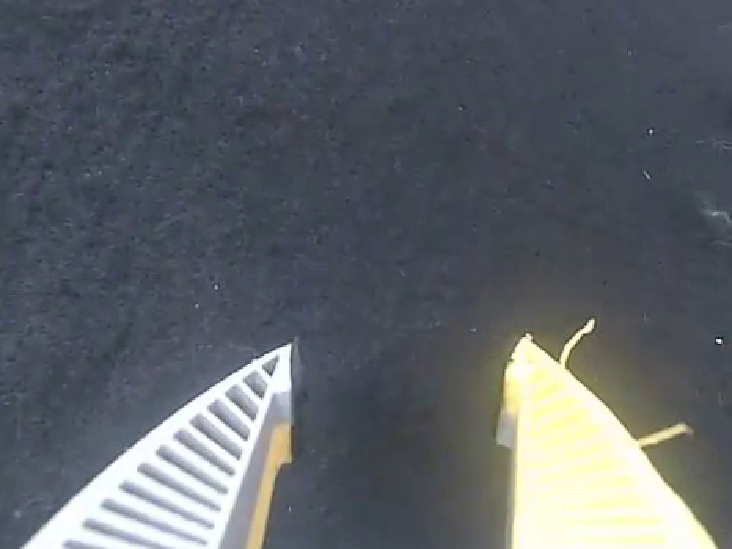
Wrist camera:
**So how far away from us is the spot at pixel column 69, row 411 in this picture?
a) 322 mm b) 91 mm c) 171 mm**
c)

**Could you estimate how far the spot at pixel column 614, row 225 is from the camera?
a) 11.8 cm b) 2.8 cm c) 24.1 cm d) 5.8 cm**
c)

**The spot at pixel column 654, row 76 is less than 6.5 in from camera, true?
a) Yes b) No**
b)

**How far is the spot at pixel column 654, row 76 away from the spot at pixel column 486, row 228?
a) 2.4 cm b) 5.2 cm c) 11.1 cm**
c)

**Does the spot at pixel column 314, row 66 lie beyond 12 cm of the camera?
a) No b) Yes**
b)

